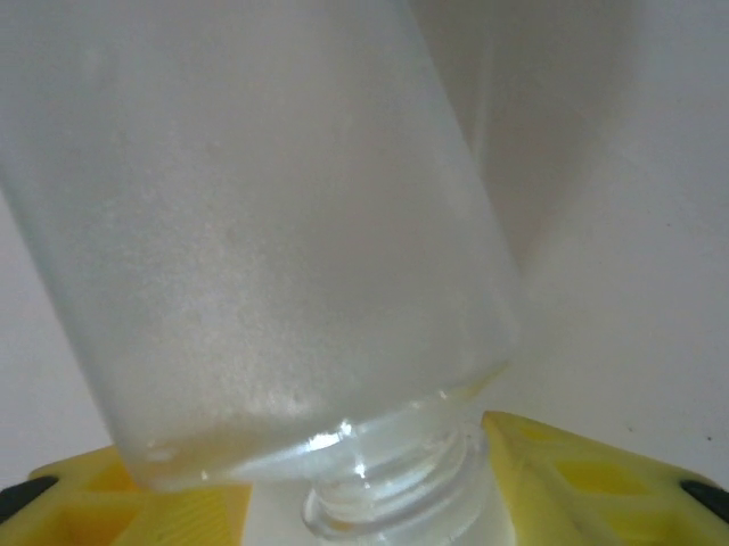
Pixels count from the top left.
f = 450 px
- How far is the spot at [623, 175] away from the spot at [590, 271] (cm)?
- 2 cm.
- The spot at [677, 491] closer than the spot at [566, 319]? Yes or no?
- Yes.
- At what distance from the camera does the spot at [482, 124] appear (cm)?
- 10 cm.
- From where this photo was taken, how far away is the spot at [616, 288] (cm)?
- 9 cm.
- how far is it the spot at [677, 491] to the spot at [589, 309]
Report lengths in cm.
- 4 cm.
- Quick one: depth of the spot at [590, 271] (cm)?
- 10 cm.
- How far into the scene is the spot at [589, 309], counting from the camera (cm)?
- 10 cm.
